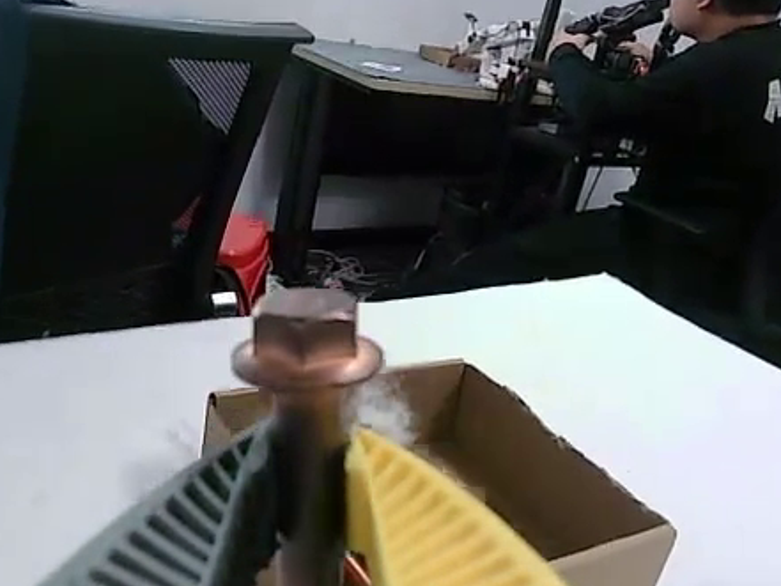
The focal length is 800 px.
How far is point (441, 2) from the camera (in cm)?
245.0
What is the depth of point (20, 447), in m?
0.362
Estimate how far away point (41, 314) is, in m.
0.640
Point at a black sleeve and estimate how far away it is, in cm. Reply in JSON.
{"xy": [675, 80], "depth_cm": 145.6}
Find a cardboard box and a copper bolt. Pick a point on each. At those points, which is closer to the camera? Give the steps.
Cardboard box: at (514, 470), depth ~ 38.6 cm
Copper bolt: at (305, 354), depth ~ 10.9 cm
Depths: 10.9 < 38.6
Answer: copper bolt
